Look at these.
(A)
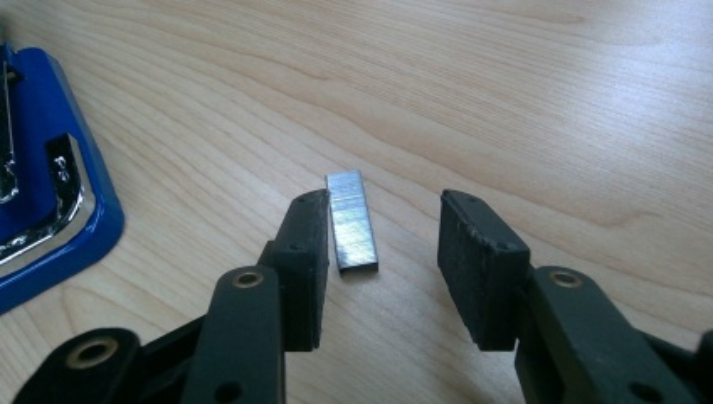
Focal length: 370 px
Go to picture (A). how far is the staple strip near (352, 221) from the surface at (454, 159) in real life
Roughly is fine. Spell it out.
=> Forty-eight millimetres
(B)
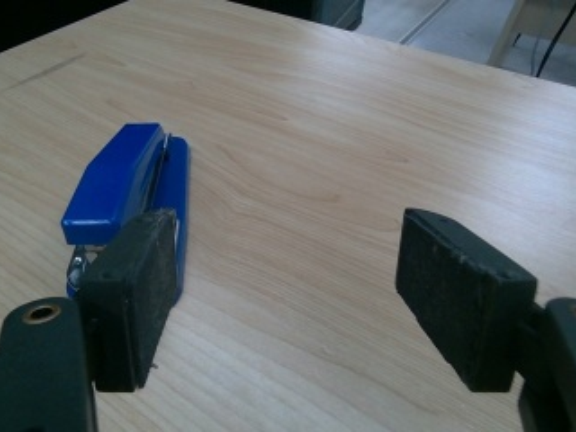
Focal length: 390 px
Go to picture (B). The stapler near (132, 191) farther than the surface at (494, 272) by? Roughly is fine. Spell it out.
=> One hundred one millimetres
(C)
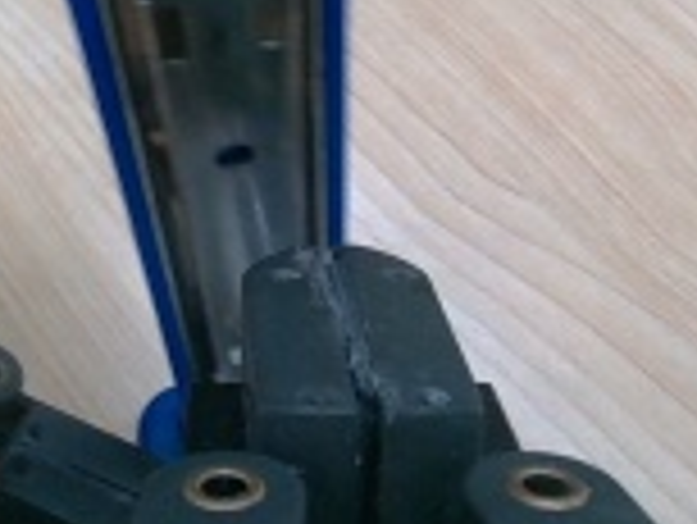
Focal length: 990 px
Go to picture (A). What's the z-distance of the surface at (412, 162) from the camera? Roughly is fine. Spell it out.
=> One hundred thirty-eight millimetres
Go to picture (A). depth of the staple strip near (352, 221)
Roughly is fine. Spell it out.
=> One hundred twenty millimetres
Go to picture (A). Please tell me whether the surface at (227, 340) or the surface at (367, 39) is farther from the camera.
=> The surface at (367, 39)
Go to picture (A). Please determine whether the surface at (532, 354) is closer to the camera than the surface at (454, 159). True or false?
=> True
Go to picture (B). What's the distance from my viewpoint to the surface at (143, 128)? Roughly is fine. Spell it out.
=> Two hundred thirty millimetres
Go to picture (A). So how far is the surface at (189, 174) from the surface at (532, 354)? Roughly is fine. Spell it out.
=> One hundred thirty-two millimetres
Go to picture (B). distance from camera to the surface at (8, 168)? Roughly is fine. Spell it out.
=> Two hundred fifty-seven millimetres
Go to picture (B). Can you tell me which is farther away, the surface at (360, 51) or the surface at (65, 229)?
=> The surface at (360, 51)
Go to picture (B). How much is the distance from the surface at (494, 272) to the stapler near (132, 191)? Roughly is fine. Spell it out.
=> One hundred fifty millimetres
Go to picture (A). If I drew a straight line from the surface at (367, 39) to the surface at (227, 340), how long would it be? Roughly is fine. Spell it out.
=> One hundred sixty-two millimetres
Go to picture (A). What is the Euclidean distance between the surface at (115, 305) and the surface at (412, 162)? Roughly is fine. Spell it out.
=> One hundred fourteen millimetres
